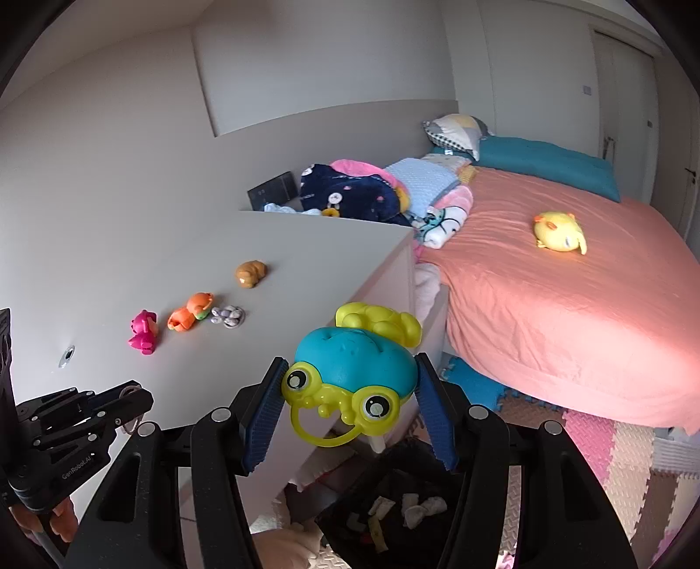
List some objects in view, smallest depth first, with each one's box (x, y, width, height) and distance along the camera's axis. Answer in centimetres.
- pink toy figurine: [128, 310, 30, 45], 28.4 cm
- brown toy figurine: [235, 260, 32, 28], 34.3 cm
- yellow plush toy: [533, 211, 54, 44], 69.9 cm
- light blue blanket: [385, 158, 73, 60], 92.0 cm
- checkered pillow: [423, 114, 67, 47], 143.7 cm

